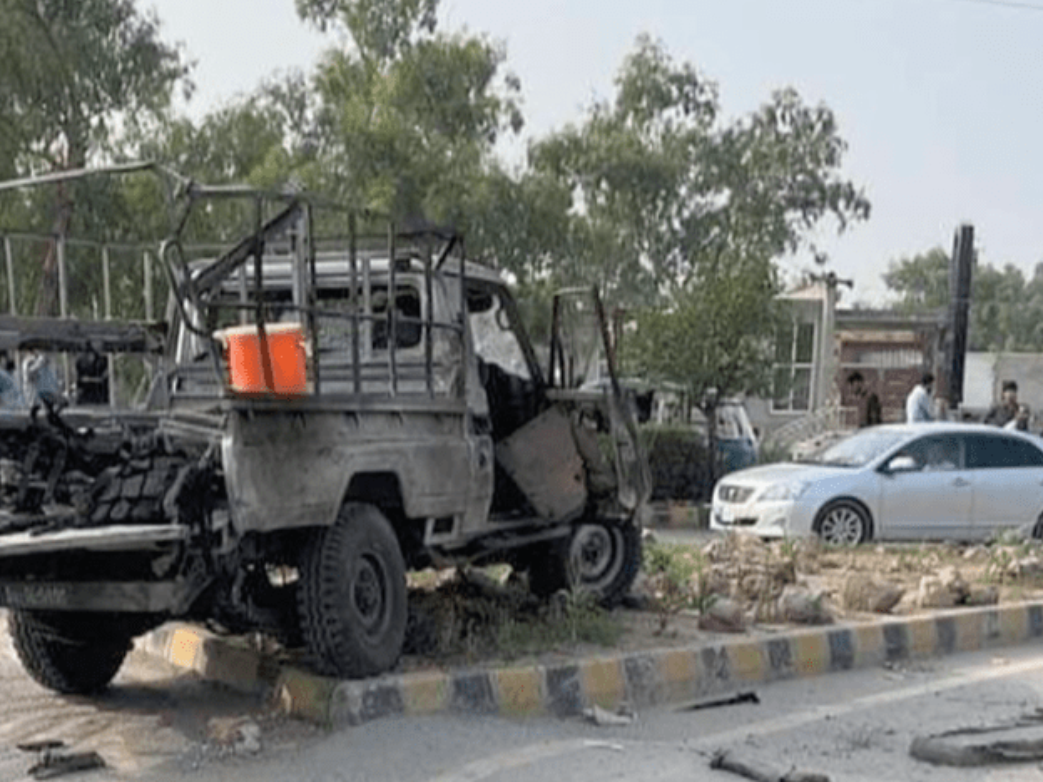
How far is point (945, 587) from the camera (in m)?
9.305
